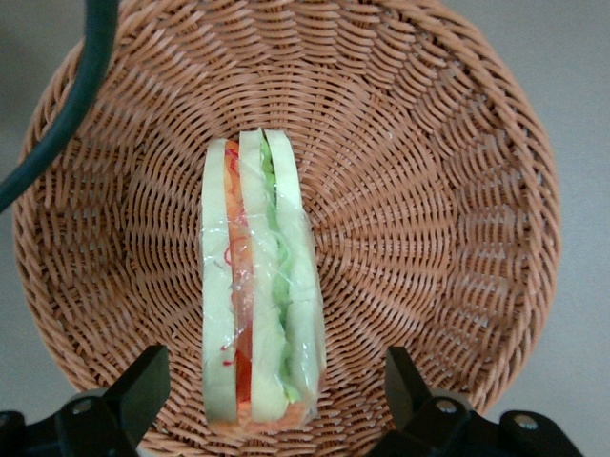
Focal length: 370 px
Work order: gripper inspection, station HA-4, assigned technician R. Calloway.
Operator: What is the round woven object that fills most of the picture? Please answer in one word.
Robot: Basket
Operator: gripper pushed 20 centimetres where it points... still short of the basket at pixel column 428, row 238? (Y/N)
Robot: N
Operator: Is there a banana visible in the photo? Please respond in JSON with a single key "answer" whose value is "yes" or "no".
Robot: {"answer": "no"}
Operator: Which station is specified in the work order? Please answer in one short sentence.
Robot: The work order specifies station HA-4.
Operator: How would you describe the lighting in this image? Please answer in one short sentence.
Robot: The lighting is soft and fairly dim, without harsh shadows.
